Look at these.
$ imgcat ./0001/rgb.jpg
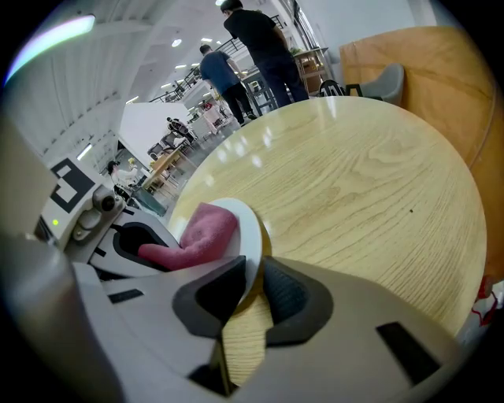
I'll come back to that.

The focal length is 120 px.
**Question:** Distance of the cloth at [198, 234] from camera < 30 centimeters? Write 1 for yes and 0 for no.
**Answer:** 1

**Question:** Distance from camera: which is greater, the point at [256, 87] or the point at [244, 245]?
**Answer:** The point at [256, 87].

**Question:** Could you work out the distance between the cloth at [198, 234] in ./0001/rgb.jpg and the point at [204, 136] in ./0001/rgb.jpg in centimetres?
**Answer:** About 418.6 centimeters.

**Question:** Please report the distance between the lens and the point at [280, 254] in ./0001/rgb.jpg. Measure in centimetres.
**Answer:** About 10.6 centimeters.

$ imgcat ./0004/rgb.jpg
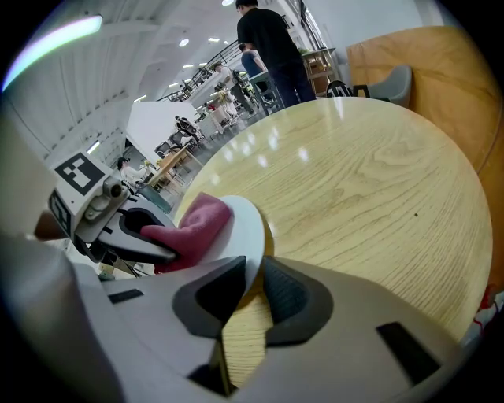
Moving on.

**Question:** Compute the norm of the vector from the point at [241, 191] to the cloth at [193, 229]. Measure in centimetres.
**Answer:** About 9.3 centimeters.

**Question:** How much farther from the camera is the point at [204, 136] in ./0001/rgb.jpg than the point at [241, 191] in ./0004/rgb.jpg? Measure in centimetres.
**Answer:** 327.2 centimeters.

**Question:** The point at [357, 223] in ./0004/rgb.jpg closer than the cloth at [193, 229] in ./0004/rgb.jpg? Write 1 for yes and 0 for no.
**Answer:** 1

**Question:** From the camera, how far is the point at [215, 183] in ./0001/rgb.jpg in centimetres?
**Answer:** About 24.6 centimeters.

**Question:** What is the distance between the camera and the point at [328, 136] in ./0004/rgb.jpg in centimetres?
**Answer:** About 16.8 centimeters.

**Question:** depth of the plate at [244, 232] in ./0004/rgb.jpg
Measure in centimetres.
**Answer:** About 13.2 centimeters.

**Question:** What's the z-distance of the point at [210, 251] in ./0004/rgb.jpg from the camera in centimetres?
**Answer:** About 14.6 centimeters.

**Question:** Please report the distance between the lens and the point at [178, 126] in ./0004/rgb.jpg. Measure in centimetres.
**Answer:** About 391.8 centimeters.

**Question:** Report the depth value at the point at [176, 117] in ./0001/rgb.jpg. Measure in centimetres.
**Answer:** About 394.6 centimeters.

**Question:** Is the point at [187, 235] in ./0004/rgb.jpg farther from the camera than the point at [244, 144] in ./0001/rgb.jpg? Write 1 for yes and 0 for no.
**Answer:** 0

